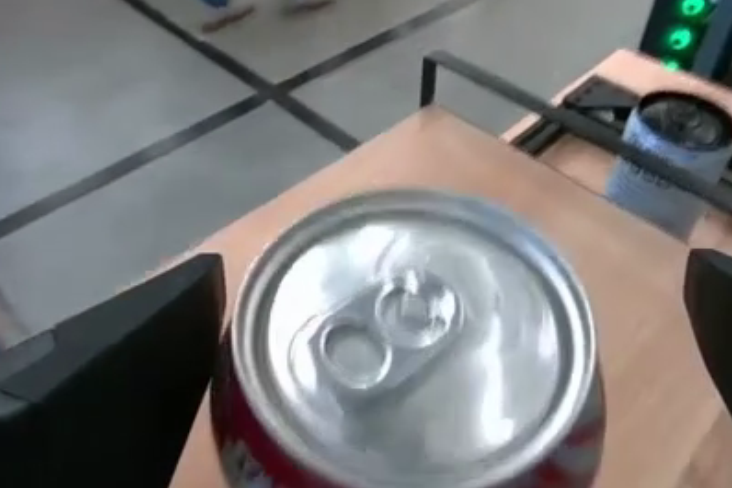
Input: So how far away from us is the red can in this picture? Report lengths in millimetres.
Output: 91
Input: To get my fingers lined up with the red can, which way and how far do I move sideways? Report lengths in millimetres.
Output: left 8
